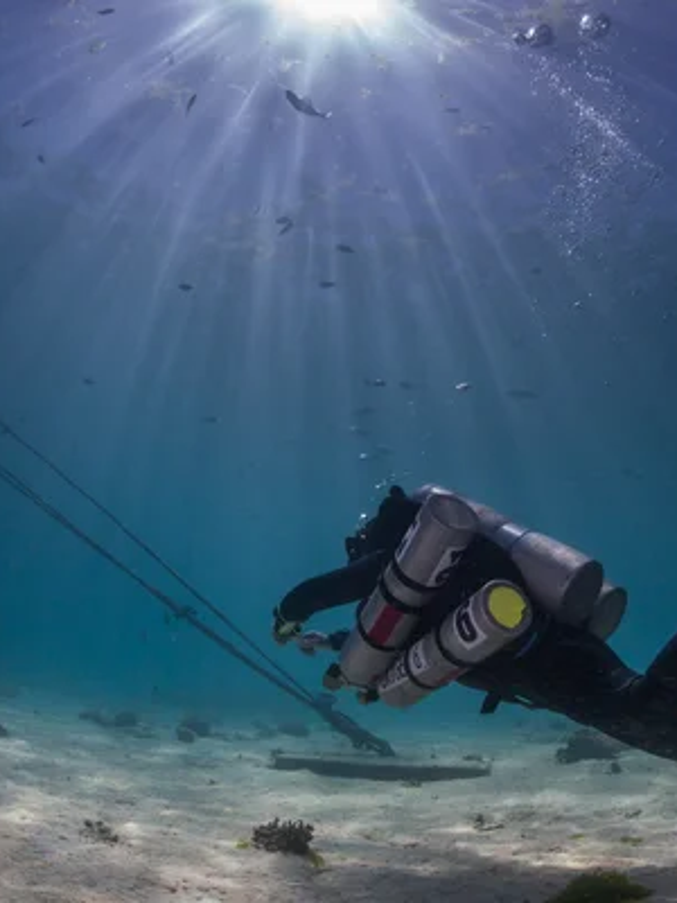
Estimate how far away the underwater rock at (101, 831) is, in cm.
601.2
